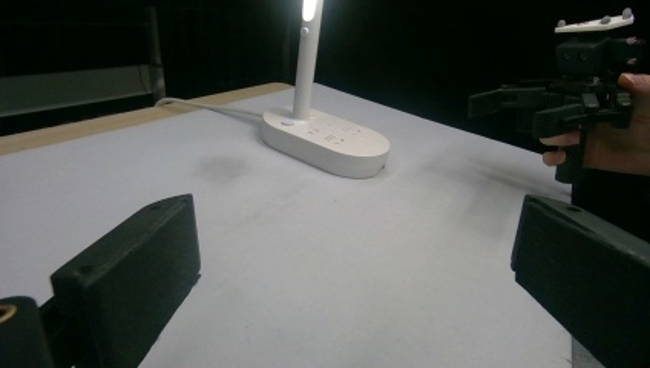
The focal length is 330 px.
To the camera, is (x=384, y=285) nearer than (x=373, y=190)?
Yes

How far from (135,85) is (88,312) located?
2.019 metres

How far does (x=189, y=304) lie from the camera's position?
0.716 ft

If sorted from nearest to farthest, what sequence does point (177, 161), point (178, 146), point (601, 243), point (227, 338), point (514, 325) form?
point (601, 243) → point (227, 338) → point (514, 325) → point (177, 161) → point (178, 146)

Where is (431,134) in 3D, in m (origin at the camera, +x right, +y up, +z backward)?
(0.177, 0.084, -0.555)

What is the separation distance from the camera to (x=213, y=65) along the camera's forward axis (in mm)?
2199

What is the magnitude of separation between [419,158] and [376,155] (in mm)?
110

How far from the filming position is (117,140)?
39.2 centimetres

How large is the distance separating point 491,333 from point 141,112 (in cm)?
54.7

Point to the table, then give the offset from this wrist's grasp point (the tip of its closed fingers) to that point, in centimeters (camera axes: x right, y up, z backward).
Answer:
(315,233), offset (-1.9, -3.7, -18.4)

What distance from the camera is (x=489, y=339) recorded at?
22.7 cm

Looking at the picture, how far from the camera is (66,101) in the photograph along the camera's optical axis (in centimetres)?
154.9

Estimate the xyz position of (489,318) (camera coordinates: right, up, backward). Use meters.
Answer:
(0.121, -0.099, -0.243)

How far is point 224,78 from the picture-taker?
2.303 meters

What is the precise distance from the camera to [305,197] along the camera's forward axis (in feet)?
1.133

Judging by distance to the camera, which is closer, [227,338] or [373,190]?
[227,338]

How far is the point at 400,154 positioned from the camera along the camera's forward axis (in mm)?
467

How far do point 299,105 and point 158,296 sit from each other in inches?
14.97
